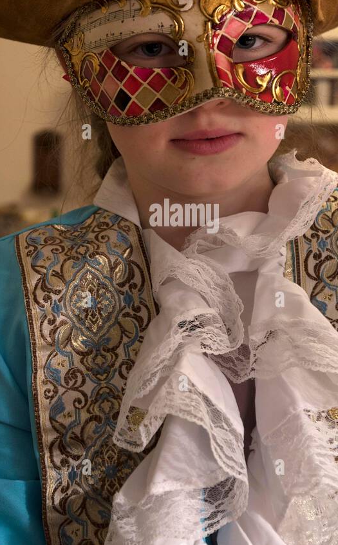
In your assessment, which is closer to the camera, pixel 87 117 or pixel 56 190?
pixel 87 117

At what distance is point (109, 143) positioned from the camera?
4.09ft

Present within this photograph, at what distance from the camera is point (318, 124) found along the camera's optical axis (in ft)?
4.59

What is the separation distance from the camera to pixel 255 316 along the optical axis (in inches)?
37.8

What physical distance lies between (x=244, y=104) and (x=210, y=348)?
0.27m

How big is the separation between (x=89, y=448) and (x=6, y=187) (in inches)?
128

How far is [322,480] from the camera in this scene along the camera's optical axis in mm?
867

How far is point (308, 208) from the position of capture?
3.32 ft

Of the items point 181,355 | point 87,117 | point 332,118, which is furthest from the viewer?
point 332,118

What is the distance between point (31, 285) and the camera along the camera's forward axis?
3.53 feet

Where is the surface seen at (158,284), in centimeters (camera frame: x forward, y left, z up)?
(100, 1, -1)

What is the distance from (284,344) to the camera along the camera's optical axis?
94 cm

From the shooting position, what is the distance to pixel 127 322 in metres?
1.08

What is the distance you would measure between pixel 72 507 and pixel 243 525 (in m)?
0.22

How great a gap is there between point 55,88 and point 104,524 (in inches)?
111

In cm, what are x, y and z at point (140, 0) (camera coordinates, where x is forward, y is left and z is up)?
(93, 3, 30)

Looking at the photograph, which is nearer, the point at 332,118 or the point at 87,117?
the point at 87,117

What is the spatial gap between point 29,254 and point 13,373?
0.15 m

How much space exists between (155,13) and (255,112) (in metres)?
0.16

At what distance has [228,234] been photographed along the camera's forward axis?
3.31 ft

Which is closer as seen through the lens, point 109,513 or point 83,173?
point 109,513

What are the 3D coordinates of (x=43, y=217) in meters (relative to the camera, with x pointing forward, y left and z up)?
(4.05, 0.59, 0.26)

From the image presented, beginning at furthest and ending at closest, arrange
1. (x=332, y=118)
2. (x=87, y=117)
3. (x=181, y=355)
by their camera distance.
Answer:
(x=332, y=118) > (x=87, y=117) > (x=181, y=355)
